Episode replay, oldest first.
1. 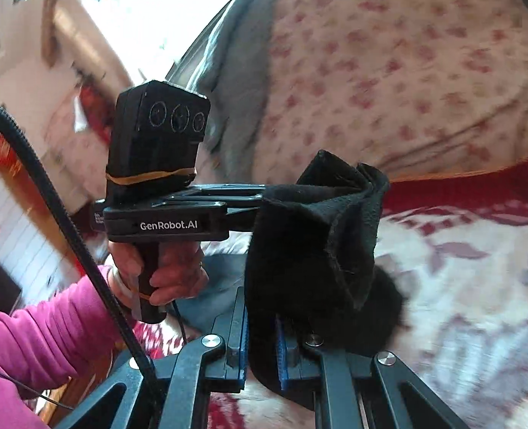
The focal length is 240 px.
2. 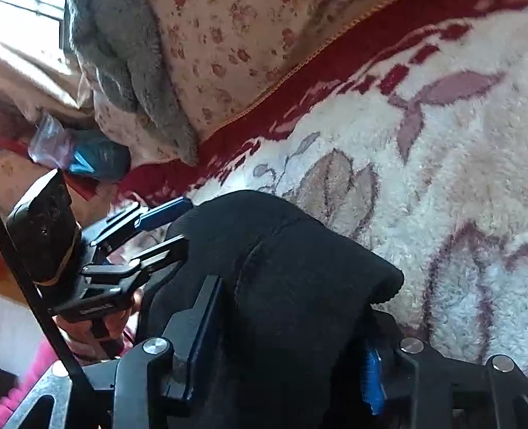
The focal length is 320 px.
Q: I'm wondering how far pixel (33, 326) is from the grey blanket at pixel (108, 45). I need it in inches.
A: ~78.7 inches
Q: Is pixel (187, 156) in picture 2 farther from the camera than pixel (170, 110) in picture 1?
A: yes
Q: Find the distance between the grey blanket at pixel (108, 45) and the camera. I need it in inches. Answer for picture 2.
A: ~22.0 inches
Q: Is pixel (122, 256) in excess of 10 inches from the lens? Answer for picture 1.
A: no
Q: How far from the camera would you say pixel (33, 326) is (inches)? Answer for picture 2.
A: ~64.8 inches
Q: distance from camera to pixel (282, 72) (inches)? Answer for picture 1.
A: ~19.7 inches
